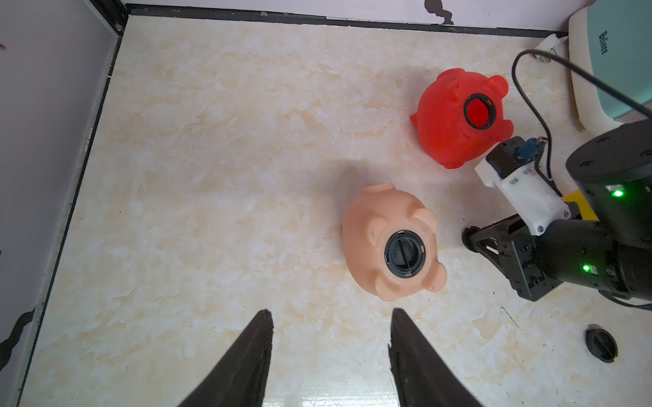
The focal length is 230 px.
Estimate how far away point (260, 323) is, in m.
0.086
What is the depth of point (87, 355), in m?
0.260
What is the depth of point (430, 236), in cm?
23.1
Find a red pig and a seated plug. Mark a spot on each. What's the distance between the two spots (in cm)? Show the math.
Red pig: pixel (458, 120), depth ~ 28.0 cm
Seated plug: pixel (405, 254), depth ~ 22.8 cm
Gap across the image ~ 16.4 cm
Depth gap = 28.0 - 22.8 = 5.2 cm
Total distance = sqrt(gap across the image**2 + depth gap**2) = sqrt(16.4**2 + 5.2**2) = 17.2 cm
